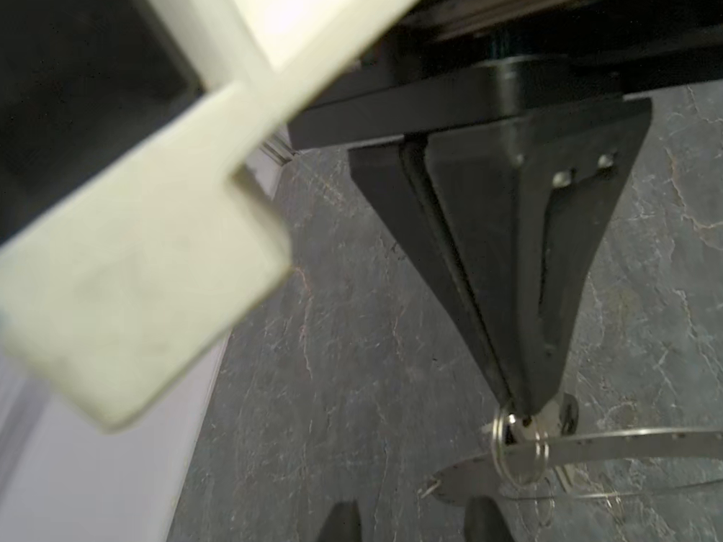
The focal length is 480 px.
- How far is point (273, 12) from where the picture was taken? Roughly is fine.
- around 63 mm
- Which is at a greater distance from the camera, point (240, 398) or point (279, 457)?
- point (240, 398)
- What distance separates point (424, 450) from point (273, 12)? Roughly is fine.
- around 385 mm
- the depth at point (424, 450)? Roughly is fine.
- around 402 mm
- distance from point (103, 539) to point (279, 457)? Roughly is fine.
- around 223 mm
